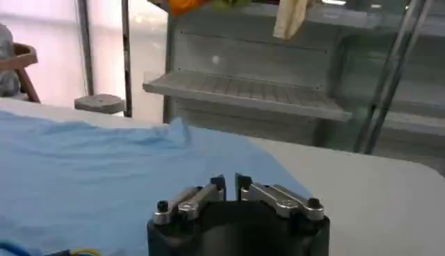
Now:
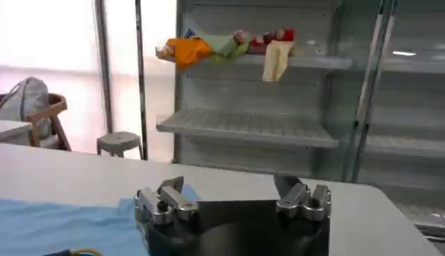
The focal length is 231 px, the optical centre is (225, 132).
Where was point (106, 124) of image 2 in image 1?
[86, 84]
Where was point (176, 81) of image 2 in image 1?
[168, 38]
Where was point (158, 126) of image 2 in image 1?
[145, 85]
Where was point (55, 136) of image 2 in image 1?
[25, 93]
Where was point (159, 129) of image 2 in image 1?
[147, 90]
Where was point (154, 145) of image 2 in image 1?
[140, 108]
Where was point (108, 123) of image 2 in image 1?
[88, 83]
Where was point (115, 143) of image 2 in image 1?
[96, 106]
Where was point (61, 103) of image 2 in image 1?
[30, 54]
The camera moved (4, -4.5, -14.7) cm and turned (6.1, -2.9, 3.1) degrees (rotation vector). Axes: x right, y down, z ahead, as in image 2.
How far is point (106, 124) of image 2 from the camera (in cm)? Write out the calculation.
In image 1: (86, 84)
Lens distortion: small
With the camera's turn undone = (86, 84) rotated by (-6.1, 2.9, -3.1) degrees = (102, 117)
Parallax in y = 117 − 124 = -7 px, too small to triangulate
Depth ≈ 193.5 cm
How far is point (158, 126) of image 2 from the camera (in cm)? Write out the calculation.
In image 1: (145, 85)
Lens distortion: small
With the camera's turn undone = (145, 85) rotated by (-6.1, 2.9, -3.1) degrees = (157, 115)
Parallax in y = 115 − 126 = -11 px
Pixels from centre = 115 − 132 = -17 px
Depth = (focal length × move down − pixels from centre × move ahead) ÷ parallax = (231 × (-4.5) − (-17) × (-14.7)) ÷ (-11) = (-1039.5 − 249.9) ÷ (-11) = -1289.4 ÷ (-11) = 117.2 cm
